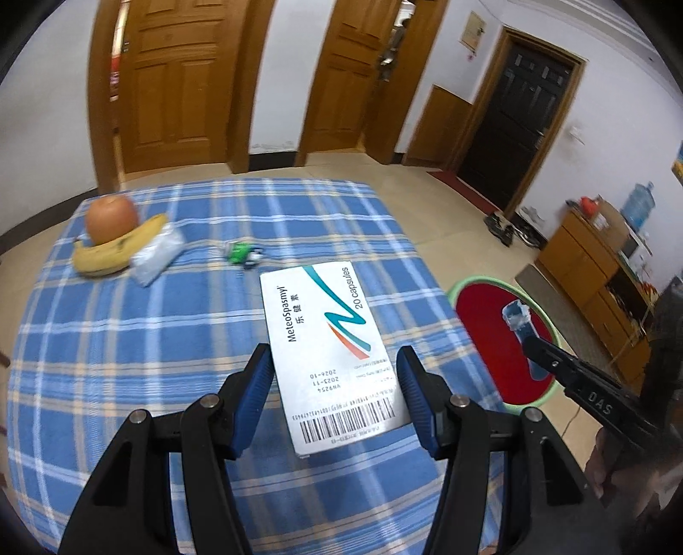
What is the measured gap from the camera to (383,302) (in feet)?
0.941

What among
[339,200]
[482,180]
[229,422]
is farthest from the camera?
[482,180]

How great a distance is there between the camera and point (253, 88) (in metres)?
1.129

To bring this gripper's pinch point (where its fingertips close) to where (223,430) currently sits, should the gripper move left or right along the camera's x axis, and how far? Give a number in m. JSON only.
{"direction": "left", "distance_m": 0.034}

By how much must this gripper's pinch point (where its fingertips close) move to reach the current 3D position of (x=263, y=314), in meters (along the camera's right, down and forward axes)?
(-0.071, -0.004, 0.110)

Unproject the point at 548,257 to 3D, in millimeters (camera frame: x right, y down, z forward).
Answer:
(1679, -196, 1592)

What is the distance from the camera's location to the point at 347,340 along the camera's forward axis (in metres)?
0.111

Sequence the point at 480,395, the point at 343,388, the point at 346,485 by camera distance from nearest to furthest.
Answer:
the point at 343,388, the point at 346,485, the point at 480,395

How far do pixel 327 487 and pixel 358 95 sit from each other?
249.9 cm

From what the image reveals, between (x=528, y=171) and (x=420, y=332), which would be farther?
(x=528, y=171)

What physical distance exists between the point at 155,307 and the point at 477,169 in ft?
10.292

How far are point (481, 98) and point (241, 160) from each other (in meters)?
2.505

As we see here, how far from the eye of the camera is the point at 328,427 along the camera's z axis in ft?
0.292

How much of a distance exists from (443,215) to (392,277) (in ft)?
5.594

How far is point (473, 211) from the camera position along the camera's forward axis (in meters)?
2.041

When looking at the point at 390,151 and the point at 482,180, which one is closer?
the point at 390,151

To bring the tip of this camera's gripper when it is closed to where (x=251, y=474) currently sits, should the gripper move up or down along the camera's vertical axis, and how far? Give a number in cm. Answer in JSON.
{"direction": "down", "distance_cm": 10.3}

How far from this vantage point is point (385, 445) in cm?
18.2

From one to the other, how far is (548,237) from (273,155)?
8.309ft

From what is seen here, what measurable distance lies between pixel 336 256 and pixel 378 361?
224mm

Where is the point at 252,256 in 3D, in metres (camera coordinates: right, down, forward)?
(-0.092, -0.027, 0.271)

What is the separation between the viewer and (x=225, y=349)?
20.7 centimetres

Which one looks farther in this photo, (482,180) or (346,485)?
(482,180)

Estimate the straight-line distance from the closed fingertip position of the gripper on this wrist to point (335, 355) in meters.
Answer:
0.025

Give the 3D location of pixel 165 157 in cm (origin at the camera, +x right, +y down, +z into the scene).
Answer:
(-117.2, -84.3, 134.2)

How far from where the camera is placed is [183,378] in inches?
6.98

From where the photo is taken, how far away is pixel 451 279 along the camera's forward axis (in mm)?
1287
